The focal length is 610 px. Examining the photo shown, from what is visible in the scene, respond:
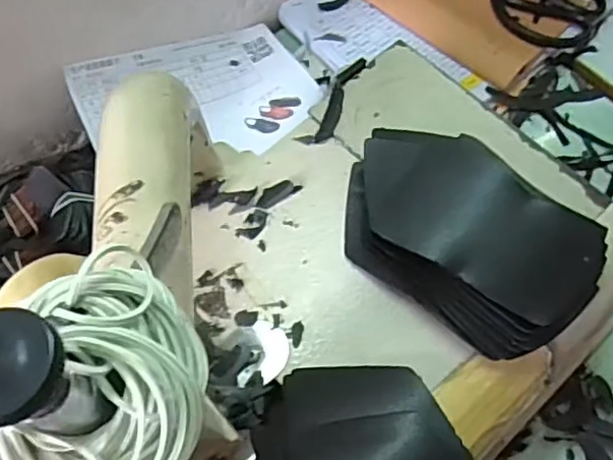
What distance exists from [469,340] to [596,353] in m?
0.20

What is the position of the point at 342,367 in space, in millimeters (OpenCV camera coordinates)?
(20, 76, 335)

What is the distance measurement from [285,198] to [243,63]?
0.25 m

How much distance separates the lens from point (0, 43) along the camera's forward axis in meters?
0.44

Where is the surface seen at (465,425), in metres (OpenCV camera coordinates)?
(0.084, 0.104, 0.322)

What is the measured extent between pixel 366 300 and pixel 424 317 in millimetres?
34

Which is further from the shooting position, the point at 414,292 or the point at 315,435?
the point at 414,292

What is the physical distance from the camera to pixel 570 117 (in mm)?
554

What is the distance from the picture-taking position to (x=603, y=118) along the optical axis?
1.798ft

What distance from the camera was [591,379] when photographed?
1.511ft

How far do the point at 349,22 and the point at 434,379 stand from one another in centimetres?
39.3

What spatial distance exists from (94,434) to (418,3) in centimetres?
54.7

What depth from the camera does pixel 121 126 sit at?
0.27m

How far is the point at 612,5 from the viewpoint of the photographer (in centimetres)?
57.8

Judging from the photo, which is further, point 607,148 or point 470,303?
point 607,148

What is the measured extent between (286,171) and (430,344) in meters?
0.14

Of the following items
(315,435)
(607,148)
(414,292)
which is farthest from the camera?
(607,148)

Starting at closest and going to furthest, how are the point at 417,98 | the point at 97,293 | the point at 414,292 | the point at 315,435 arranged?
the point at 97,293, the point at 315,435, the point at 414,292, the point at 417,98

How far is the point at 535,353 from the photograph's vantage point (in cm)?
33.6

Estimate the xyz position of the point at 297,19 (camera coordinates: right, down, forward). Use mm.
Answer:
(-9, -207, 597)

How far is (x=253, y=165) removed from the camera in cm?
39.1

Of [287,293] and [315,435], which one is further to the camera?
[287,293]

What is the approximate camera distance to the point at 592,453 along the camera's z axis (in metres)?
0.44
